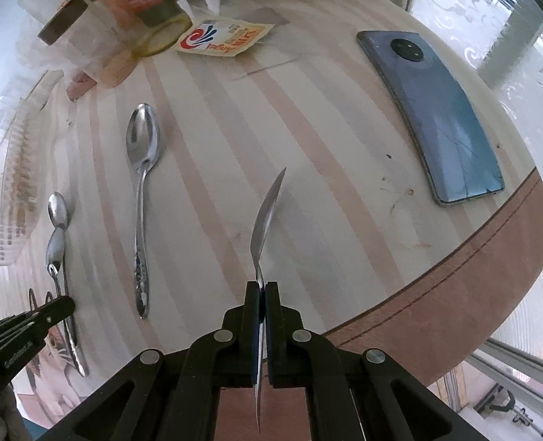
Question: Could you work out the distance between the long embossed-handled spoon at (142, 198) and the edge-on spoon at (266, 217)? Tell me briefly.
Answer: I get 9.7 centimeters.

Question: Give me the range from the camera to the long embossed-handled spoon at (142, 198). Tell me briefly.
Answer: It's roughly 15.8 centimeters from the lens.

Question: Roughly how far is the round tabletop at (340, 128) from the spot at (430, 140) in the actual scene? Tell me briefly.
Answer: It's about 6.3 centimeters.

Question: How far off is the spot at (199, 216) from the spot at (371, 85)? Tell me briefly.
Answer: Around 15.5 centimeters, point to point.

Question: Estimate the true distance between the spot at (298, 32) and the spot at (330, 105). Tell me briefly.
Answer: Just about 9.1 centimeters.

